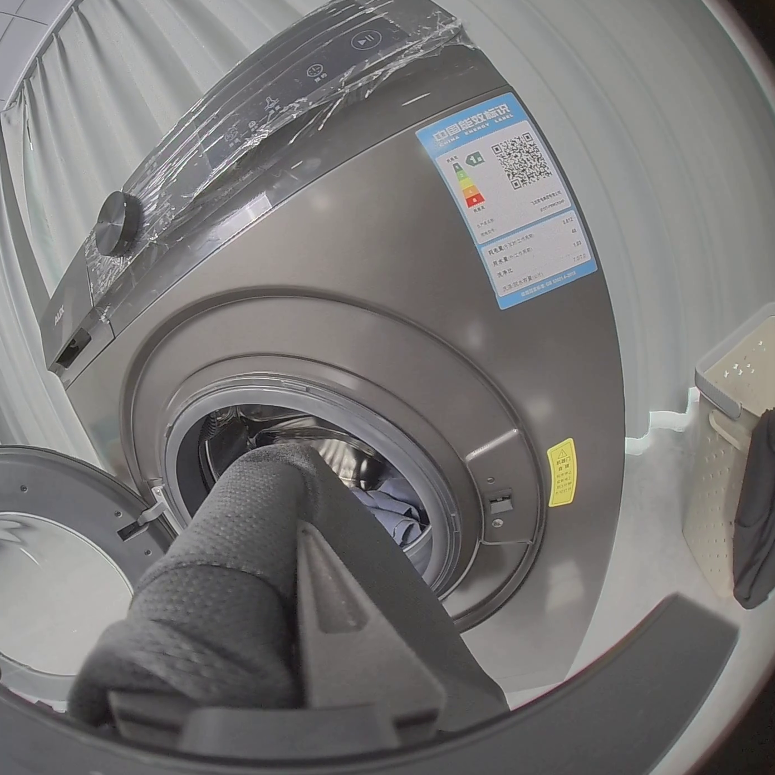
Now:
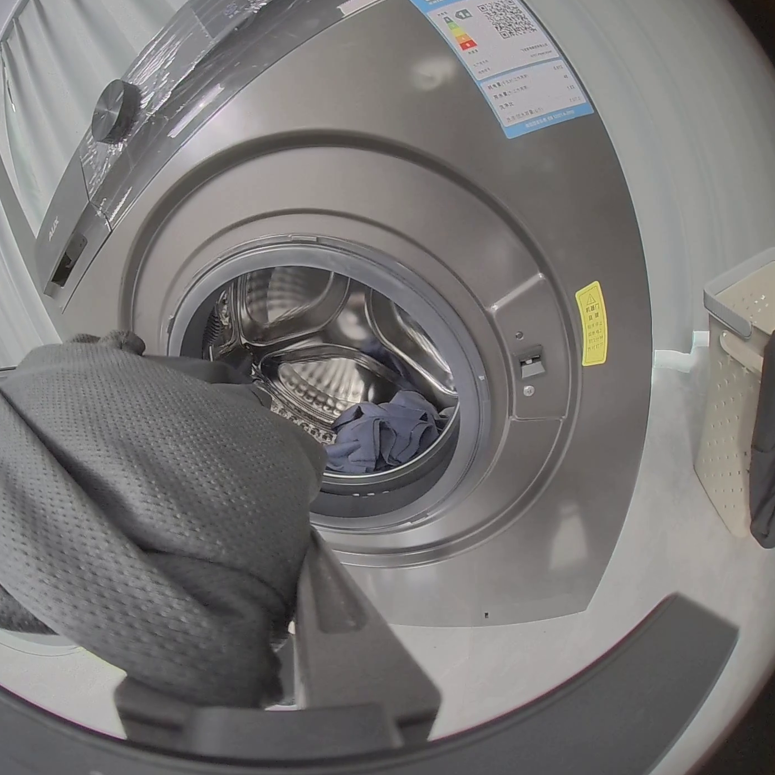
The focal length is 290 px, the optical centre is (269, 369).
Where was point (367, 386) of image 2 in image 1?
[359, 461]
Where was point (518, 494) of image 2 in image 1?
[489, 597]
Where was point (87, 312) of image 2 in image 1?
[90, 398]
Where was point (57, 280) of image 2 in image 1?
[62, 361]
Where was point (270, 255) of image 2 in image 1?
[262, 394]
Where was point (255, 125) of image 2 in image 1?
[248, 273]
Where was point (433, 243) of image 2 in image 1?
[415, 399]
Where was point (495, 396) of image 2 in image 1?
[466, 527]
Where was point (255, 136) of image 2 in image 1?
[248, 284]
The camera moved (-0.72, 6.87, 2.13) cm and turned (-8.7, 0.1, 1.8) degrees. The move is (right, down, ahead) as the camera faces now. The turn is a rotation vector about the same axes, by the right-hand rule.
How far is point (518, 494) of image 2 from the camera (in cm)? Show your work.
Match in image 1: (489, 597)
Lens distortion: too large to triangulate
Depth ≈ 19.7 cm
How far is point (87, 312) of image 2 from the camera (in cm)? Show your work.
Match in image 1: (90, 398)
Lens distortion: too large to triangulate
Depth ≈ 33.5 cm
